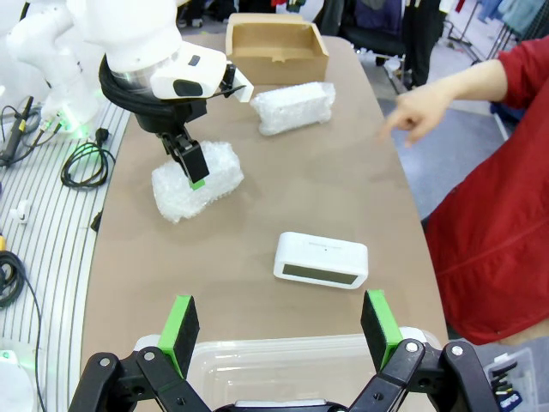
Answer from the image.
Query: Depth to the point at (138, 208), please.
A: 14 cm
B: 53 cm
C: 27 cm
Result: B: 53 cm
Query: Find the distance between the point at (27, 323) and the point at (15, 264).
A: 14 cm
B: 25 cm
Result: A: 14 cm
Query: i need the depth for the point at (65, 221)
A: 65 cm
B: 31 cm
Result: A: 65 cm
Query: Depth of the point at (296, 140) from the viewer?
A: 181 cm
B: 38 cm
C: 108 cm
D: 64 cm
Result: D: 64 cm
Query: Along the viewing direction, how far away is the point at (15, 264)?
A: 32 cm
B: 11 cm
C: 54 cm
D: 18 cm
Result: C: 54 cm
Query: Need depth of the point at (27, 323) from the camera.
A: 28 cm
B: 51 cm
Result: B: 51 cm
